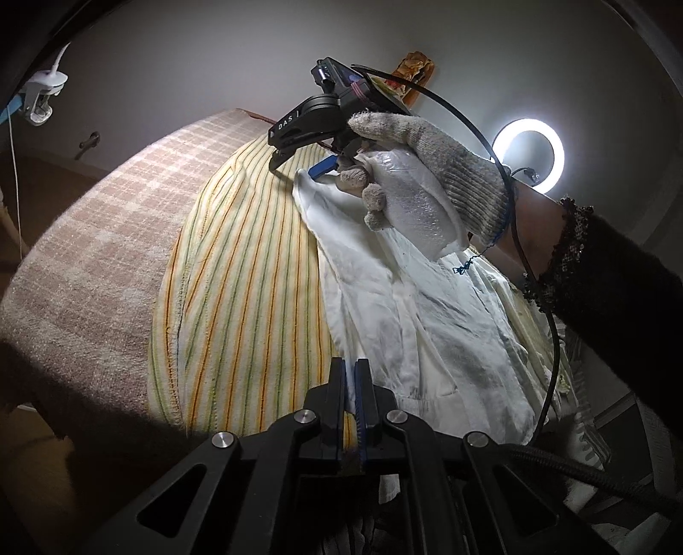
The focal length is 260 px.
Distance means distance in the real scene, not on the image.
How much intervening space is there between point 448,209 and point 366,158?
85 mm

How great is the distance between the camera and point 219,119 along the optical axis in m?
0.351

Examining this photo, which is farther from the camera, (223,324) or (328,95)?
(328,95)

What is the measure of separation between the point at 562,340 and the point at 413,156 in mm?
1041

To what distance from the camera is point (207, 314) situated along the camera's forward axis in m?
0.137

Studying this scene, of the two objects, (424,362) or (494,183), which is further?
(424,362)

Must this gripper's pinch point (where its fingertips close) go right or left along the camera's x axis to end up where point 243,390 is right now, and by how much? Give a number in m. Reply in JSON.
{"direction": "left", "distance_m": 0.052}

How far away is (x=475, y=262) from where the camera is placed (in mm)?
540

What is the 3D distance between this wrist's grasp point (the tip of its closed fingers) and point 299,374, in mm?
33

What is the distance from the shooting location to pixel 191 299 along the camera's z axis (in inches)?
5.39

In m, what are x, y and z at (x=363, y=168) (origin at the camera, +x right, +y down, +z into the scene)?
(0.017, -0.106, 0.205)

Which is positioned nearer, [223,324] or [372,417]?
[372,417]

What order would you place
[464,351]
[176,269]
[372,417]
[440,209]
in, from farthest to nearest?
1. [464,351]
2. [440,209]
3. [176,269]
4. [372,417]

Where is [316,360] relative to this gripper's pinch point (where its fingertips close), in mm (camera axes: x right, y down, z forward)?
(-17, 7, 30)

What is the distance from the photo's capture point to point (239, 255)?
181mm

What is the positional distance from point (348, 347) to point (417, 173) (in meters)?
0.133

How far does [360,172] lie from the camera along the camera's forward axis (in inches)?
8.09

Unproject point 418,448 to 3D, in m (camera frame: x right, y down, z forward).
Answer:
(0.022, 0.045, 0.065)

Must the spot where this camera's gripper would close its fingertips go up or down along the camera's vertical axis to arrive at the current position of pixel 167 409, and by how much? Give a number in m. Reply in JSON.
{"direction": "down", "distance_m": 0.019}

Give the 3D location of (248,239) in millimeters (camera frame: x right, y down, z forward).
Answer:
(-77, -44, 198)

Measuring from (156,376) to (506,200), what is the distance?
9.19 inches

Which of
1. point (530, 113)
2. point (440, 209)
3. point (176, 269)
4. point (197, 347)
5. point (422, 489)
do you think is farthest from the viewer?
point (530, 113)

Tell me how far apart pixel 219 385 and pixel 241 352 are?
0.024m

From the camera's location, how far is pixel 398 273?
0.936 feet

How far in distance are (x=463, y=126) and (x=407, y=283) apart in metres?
0.574

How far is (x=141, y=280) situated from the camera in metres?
0.125

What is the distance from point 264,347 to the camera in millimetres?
146
